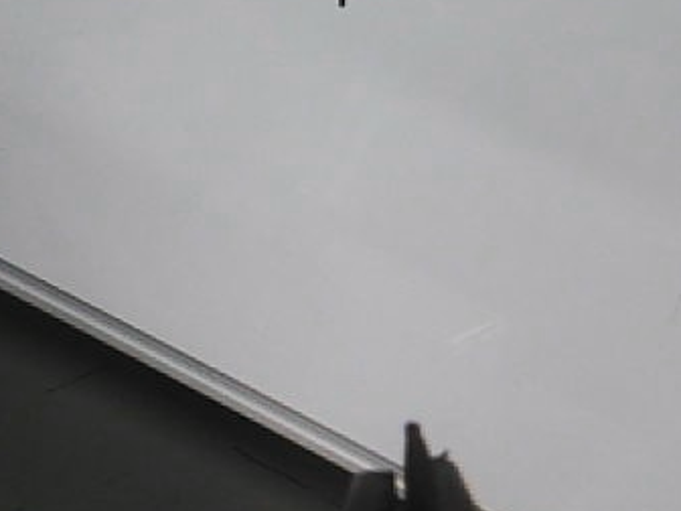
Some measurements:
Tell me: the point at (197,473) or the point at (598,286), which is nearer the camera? point at (598,286)
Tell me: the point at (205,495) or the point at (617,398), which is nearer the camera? point at (617,398)
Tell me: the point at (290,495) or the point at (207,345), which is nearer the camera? point at (207,345)
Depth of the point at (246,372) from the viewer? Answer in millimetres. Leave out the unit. 533
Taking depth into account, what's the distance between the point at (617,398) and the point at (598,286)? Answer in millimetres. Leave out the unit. 56
